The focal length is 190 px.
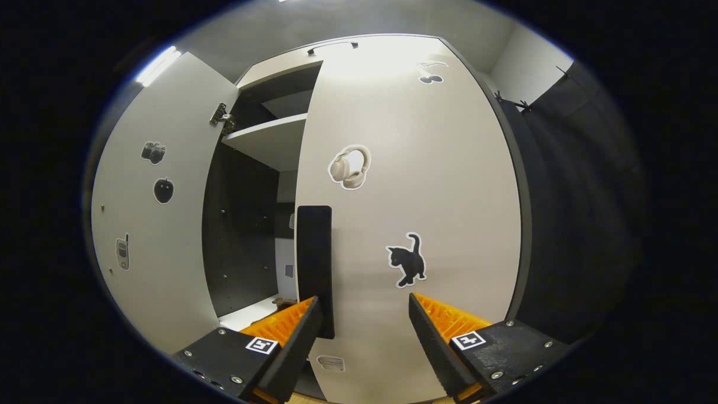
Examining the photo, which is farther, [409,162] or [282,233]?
[282,233]

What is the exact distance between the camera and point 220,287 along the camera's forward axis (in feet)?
0.96

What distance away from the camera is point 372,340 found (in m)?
0.15

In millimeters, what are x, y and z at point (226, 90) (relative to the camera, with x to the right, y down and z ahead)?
(-306, -296, 274)

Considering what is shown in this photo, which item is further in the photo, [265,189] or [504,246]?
[265,189]

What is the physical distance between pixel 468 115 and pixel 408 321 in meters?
0.28

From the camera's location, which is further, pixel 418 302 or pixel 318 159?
pixel 318 159

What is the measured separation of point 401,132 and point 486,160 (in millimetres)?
103

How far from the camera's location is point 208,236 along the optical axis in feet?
0.95

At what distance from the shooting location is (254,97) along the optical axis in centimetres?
36.9

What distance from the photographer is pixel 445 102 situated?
0.629 feet

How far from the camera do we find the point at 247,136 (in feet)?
1.06

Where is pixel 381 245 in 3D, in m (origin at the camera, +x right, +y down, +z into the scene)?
(0.021, 0.046, 0.173)

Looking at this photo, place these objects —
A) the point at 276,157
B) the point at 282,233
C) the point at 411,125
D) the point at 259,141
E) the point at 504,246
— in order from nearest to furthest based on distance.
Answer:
1. the point at 504,246
2. the point at 411,125
3. the point at 259,141
4. the point at 276,157
5. the point at 282,233

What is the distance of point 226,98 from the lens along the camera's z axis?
283mm

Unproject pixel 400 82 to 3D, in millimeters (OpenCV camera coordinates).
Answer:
(57, -190, 209)

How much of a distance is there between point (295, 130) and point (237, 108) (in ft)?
0.67

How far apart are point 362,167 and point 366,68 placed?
204 millimetres

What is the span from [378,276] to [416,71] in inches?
12.52

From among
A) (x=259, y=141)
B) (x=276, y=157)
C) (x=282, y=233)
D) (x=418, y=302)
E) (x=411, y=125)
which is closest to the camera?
(x=418, y=302)

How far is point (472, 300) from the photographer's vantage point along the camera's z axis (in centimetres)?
14.5

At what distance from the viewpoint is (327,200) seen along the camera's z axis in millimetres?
190

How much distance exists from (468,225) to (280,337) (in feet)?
0.62
